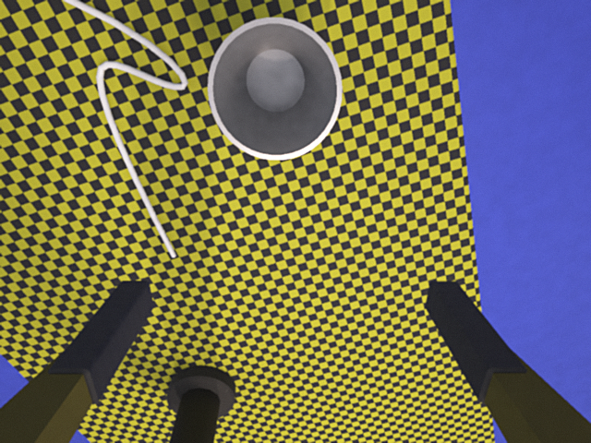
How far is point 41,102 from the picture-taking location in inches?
11.86

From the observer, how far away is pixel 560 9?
978mm

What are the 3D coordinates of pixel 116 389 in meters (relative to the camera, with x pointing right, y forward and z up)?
(-0.242, 0.464, -0.227)

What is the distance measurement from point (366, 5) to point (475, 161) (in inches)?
41.20

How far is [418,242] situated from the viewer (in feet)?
1.266

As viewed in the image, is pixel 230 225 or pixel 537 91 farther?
pixel 537 91

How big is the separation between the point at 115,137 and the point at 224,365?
1.025 ft

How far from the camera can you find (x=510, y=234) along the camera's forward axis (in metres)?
1.306

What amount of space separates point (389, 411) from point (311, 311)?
0.233 metres

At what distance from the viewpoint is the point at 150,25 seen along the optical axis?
0.280 metres

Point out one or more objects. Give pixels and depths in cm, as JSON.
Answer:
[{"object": "cup", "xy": [274, 89], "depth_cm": 30.2}]

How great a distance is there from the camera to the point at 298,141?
23.7cm

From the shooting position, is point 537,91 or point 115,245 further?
point 537,91

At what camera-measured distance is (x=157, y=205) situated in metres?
0.350

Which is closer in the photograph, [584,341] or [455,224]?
[455,224]

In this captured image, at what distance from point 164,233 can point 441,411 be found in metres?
0.483

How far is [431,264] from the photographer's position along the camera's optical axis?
400 mm

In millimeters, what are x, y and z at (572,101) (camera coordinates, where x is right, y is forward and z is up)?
(887, 1094, 385)
